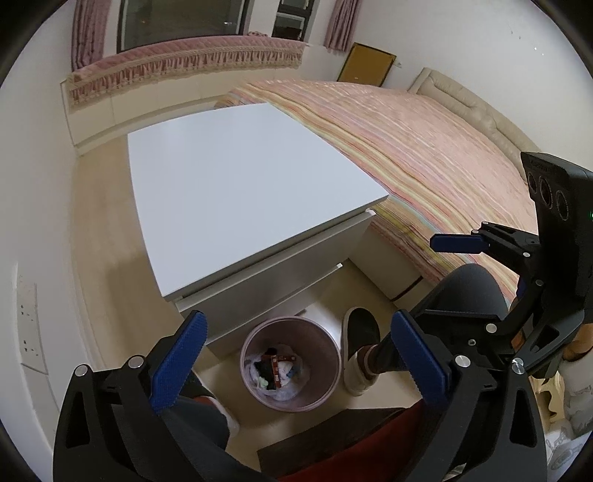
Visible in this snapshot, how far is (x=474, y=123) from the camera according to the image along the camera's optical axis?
1.452m

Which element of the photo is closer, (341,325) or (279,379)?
(279,379)

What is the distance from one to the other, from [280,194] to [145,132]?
323 mm

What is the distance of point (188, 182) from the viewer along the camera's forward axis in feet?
0.879

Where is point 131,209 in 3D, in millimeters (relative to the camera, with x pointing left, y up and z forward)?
(742, 183, 793)

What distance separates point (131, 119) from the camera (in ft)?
3.524

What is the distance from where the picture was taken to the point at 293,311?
58.4cm

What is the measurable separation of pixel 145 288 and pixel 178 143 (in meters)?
0.537

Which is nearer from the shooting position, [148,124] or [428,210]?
[428,210]

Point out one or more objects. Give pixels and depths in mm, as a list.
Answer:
- red box [276,372]: 553 mm
- pink waste bin [326,393]: 396 mm
- striped bed [426,148]: 745 mm
- white nightstand [237,193]: 273 mm

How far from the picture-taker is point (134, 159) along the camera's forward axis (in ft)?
0.913

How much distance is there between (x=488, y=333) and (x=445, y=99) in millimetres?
2570

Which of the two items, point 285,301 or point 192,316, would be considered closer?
point 192,316

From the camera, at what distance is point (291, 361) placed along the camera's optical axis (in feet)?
1.927

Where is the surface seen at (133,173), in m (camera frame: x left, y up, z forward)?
(0.249, 0.117, 0.262)

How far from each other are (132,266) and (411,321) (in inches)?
34.03

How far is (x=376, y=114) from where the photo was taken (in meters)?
0.850

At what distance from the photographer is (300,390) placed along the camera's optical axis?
53.3cm
